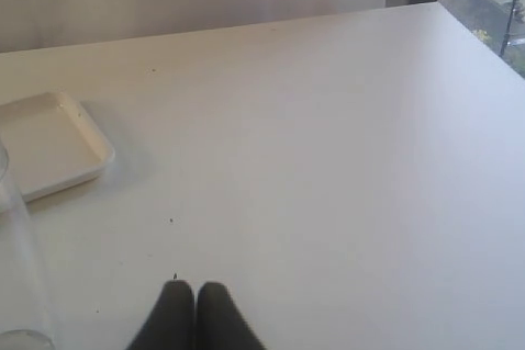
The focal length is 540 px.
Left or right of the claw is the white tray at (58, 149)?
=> Left
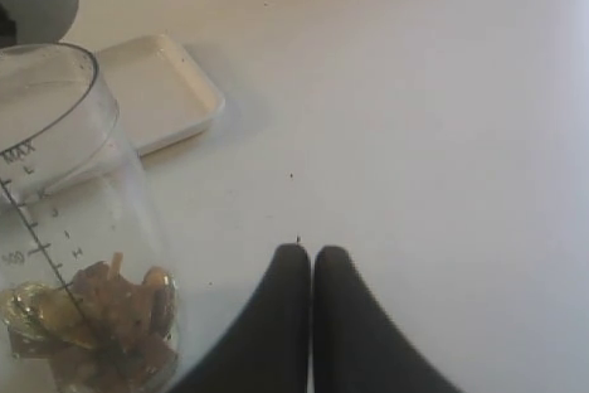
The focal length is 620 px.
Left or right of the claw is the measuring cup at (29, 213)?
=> Left
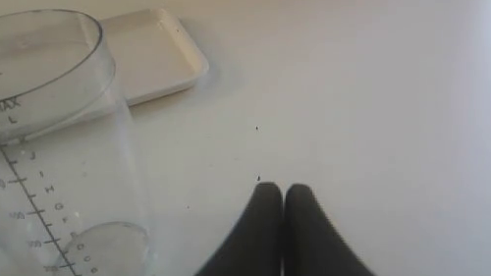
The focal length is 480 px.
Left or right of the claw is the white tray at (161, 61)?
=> Left
